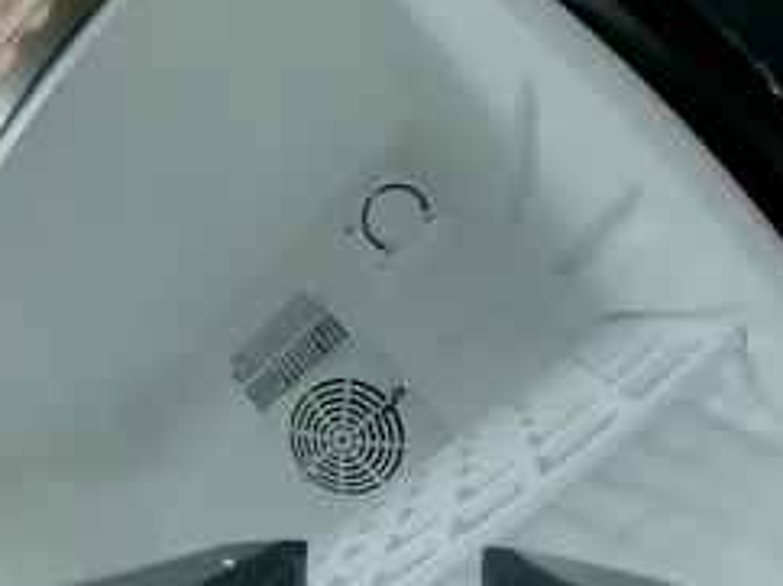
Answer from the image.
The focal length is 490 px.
Question: Find the true width of the round fan grille. Measure in centimetres.
Answer: That'd be about 8.1 centimeters.

Question: What distance is the round fan grille from the camera at, in centimetres?
Answer: Roughly 32.1 centimeters from the viewpoint.

